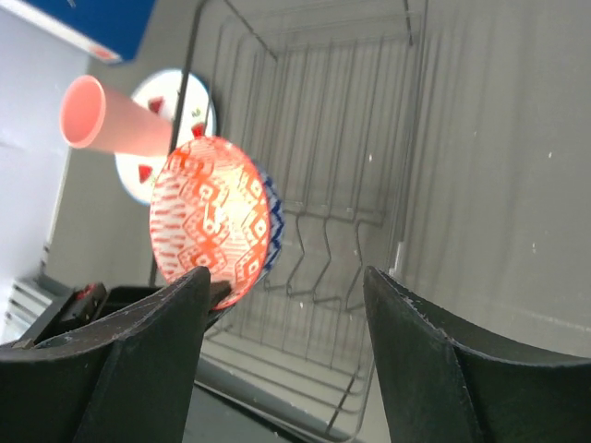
**Question:** Could you check which is nearer to the camera, the surface at (484, 74) or the surface at (179, 243)?
Options: the surface at (484, 74) | the surface at (179, 243)
**Answer:** the surface at (179, 243)

**Question:** I'd like the distance from the camera to the surface at (404, 331).
Options: 9.7 centimeters | 79.5 centimeters | 19.5 centimeters | 39.4 centimeters
**Answer:** 9.7 centimeters

**Question:** The surface at (488, 425) is how far from the camera?
Options: 6.0 centimeters | 1.4 centimeters | 2.9 centimeters | 12.7 centimeters
**Answer:** 6.0 centimeters

